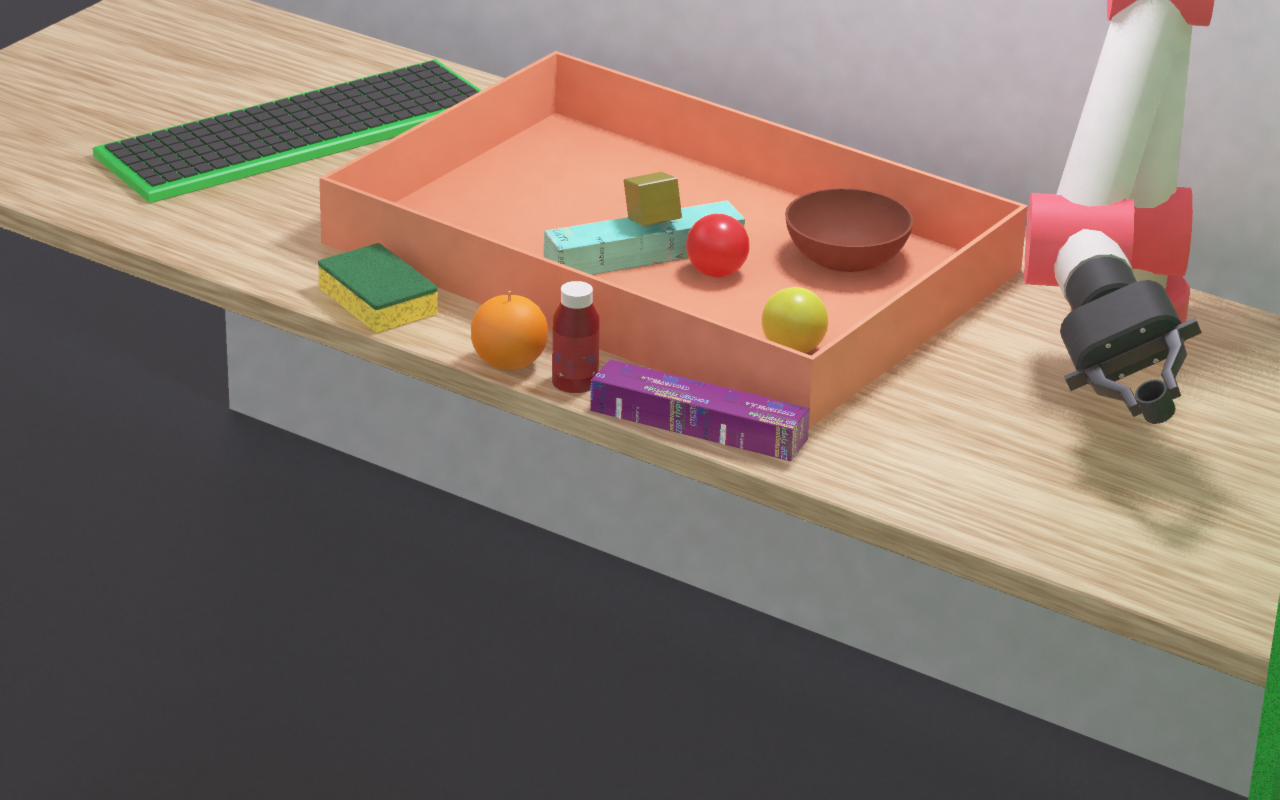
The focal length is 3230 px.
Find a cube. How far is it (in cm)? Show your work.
Position in the image: (652, 198)
Edge pixels: (626, 201), (679, 195)
Size in the image = sqrt((679 - 626)^2 + (201 - 195)^2) = 53 px
Actual size: about 5.5 cm
Depth = focal length * actual size / size in the image = 3230 * 5.5 / 53 = 335.2 cm
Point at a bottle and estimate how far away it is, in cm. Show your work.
Position in the image: (575, 339)
Edge pixels: (574, 392), (577, 281)
Size in the image = sqrt((577 - 574)^2 + (392 - 281)^2) = 111 px
Actual size: about 10.8 cm
Depth = focal length * actual size / size in the image = 3230 * 10.8 / 111 = 314.3 cm
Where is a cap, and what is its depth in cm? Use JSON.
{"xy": [1155, 401], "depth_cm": 287.7}
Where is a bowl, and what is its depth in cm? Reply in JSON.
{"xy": [848, 227], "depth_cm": 335.2}
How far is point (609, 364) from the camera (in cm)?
305.4
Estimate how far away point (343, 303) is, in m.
3.203
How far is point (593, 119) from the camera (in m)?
3.571
